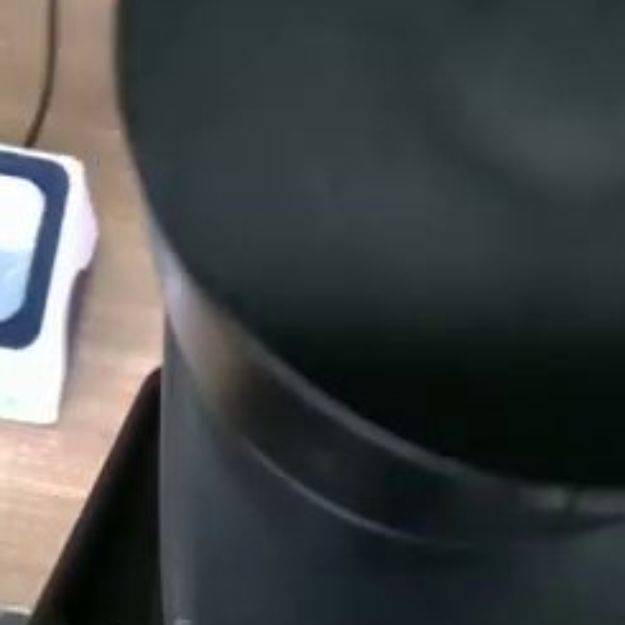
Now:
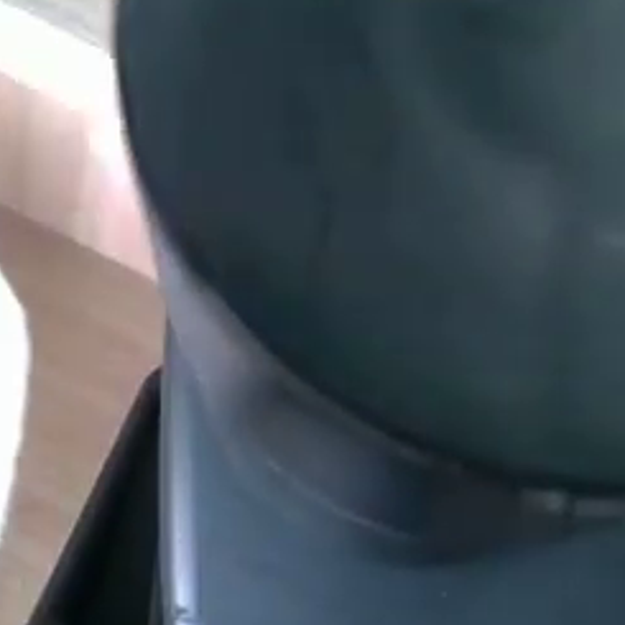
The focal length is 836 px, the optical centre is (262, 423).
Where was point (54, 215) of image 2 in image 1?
out of view
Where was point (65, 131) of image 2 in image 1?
out of view
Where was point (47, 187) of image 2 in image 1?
out of view
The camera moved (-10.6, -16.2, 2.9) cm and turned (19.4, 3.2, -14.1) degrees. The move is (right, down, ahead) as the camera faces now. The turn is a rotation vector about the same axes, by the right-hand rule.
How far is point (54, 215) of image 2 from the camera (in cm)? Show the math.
Same point in image 1: out of view, so can't triangulate
Depth by eye ~ 54.7 cm
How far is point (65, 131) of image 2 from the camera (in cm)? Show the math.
Same point in image 1: out of view, so can't triangulate
Depth by eye ~ 48.4 cm
